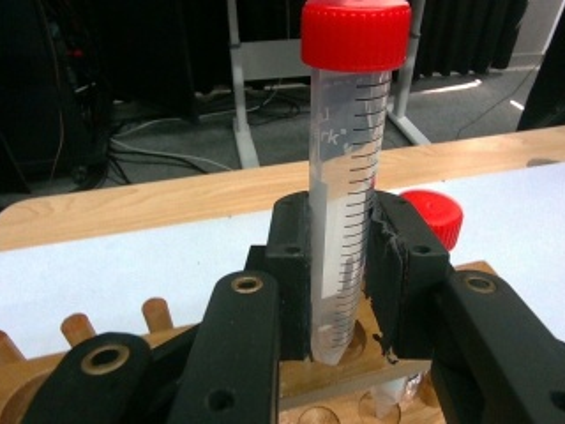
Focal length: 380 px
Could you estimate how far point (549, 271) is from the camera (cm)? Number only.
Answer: 26.3
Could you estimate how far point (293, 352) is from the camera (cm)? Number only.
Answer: 8.3
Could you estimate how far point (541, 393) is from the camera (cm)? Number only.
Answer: 4.4
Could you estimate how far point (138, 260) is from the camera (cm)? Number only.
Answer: 27.9
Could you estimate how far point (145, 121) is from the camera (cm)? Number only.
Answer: 184.5
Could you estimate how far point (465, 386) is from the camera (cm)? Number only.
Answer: 6.4
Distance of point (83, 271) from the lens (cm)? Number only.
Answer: 27.2
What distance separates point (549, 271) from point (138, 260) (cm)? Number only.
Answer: 29.5
